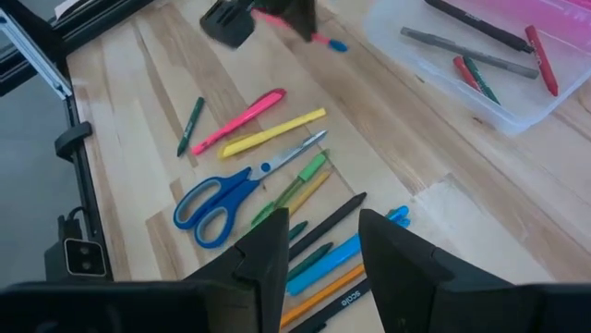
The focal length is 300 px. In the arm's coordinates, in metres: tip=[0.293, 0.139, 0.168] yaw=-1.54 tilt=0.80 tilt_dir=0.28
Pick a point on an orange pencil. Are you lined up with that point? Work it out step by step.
Orange pencil: pixel (355, 272)
Where the gripper would land if lowered vertically: (357, 269)
Error right in the image ~ -0.002 m
Error up in the image ~ -0.002 m
Image right, in the arm's axes = (cos(yaw), sin(yaw)) = (cos(-1.54), sin(-1.54)) = (0.031, -1.000)
Image up, in the arm's axes = (-sin(yaw), cos(yaw)) = (1.000, 0.031)
Move = error right * image right + error up * image up = -0.002 * (0.031, -1.000) + (-0.002) * (1.000, 0.031) = (-0.002, 0.002) m
New position = tip + move = (0.293, 0.139) + (-0.002, 0.002) = (0.291, 0.141) m
Length of the move = sqrt((-0.002)**2 + 0.002**2) = 0.003 m
Lined up (within 0.02 m)? 0.003 < 0.02, so yes
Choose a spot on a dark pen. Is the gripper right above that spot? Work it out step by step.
Dark pen: pixel (199, 103)
Where the gripper would land if lowered vertically: (357, 269)
Error right in the image ~ -0.194 m
Error up in the image ~ 0.218 m
Image right, in the arm's axes = (cos(yaw), sin(yaw)) = (cos(-1.54), sin(-1.54)) = (0.031, -1.000)
Image up, in the arm's axes = (-sin(yaw), cos(yaw)) = (1.000, 0.031)
Move = error right * image right + error up * image up = -0.194 * (0.031, -1.000) + 0.218 * (1.000, 0.031) = (0.212, 0.201) m
New position = tip + move = (0.293, 0.139) + (0.212, 0.201) = (0.505, 0.340) m
Length of the move = sqrt(0.212**2 + 0.201**2) = 0.292 m
Lined up (within 0.02 m)? 0.292 >= 0.02, so no
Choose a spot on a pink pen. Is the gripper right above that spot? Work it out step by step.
Pink pen: pixel (271, 97)
Where the gripper would land if lowered vertically: (357, 269)
Error right in the image ~ -0.090 m
Error up in the image ~ 0.206 m
Image right, in the arm's axes = (cos(yaw), sin(yaw)) = (cos(-1.54), sin(-1.54)) = (0.031, -1.000)
Image up, in the arm's axes = (-sin(yaw), cos(yaw)) = (1.000, 0.031)
Move = error right * image right + error up * image up = -0.090 * (0.031, -1.000) + 0.206 * (1.000, 0.031) = (0.203, 0.096) m
New position = tip + move = (0.293, 0.139) + (0.203, 0.096) = (0.496, 0.235) m
Length of the move = sqrt(0.203**2 + 0.096**2) = 0.225 m
Lined up (within 0.02 m)? 0.225 >= 0.02, so no
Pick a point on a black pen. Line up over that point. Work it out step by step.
Black pen: pixel (505, 37)
Where the gripper would land if lowered vertically: (357, 269)
Error right in the image ~ 0.175 m
Error up in the image ~ 0.234 m
Image right, in the arm's axes = (cos(yaw), sin(yaw)) = (cos(-1.54), sin(-1.54)) = (0.031, -1.000)
Image up, in the arm's axes = (-sin(yaw), cos(yaw)) = (1.000, 0.031)
Move = error right * image right + error up * image up = 0.175 * (0.031, -1.000) + 0.234 * (1.000, 0.031) = (0.239, -0.168) m
New position = tip + move = (0.293, 0.139) + (0.239, -0.168) = (0.532, -0.029) m
Length of the move = sqrt(0.239**2 + (-0.168)**2) = 0.292 m
Lined up before moving (within 0.02 m)? 0.292 >= 0.02, so no
